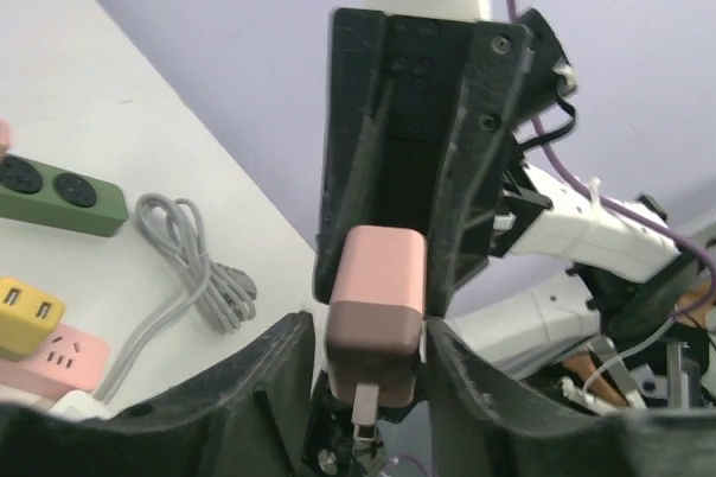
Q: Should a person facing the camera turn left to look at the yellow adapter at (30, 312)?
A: no
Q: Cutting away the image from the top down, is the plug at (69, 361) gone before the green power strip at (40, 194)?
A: no
